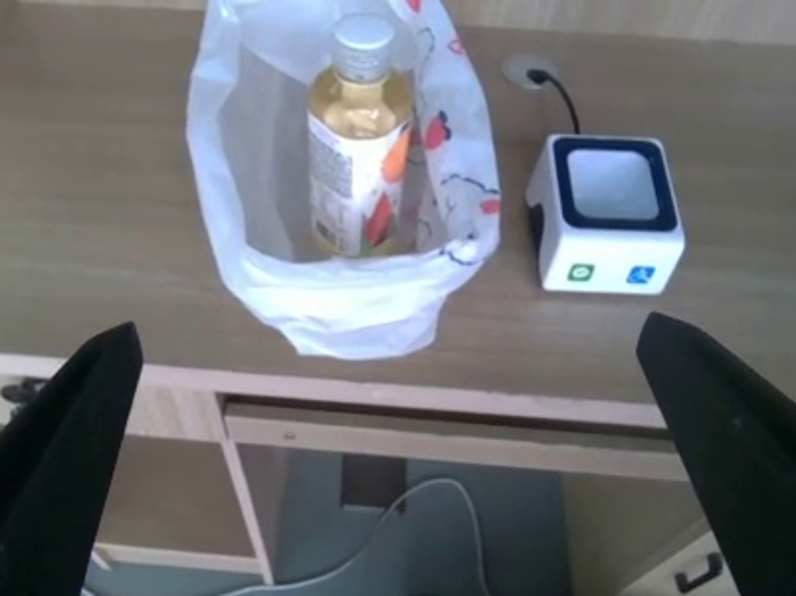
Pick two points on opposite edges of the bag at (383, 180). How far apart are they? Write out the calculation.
Actual span ≈ 18.6 cm
Opposite edges: (197, 180), (497, 180)
Span in the image = 497 - 197 = 300 px
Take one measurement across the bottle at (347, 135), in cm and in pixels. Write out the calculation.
Actual span ≈ 6.4 cm
Opposite edges: (309, 135), (408, 135)
Span in the image = 408 - 309 = 99 px
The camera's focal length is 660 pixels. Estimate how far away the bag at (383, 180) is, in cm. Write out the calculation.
Distance from the camera = focal length * actual span / span in the image = 660 * 18.6 / 300 = 40.9 cm
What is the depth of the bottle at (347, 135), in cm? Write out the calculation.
Distance from the camera = focal length * actual span / span in the image = 660 * 6.4 / 99 = 42.7 cm
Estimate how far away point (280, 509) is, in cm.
100.8
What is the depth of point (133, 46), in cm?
65.9
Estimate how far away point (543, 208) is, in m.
0.490
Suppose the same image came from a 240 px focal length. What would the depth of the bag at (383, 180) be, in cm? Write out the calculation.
Distance from the camera = focal length * actual span / span in the image = 240 * 18.6 / 300 = 14.9 cm
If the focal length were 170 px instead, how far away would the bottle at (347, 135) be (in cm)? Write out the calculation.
Distance from the camera = focal length * actual span / span in the image = 170 * 6.4 / 99 = 11.0 cm
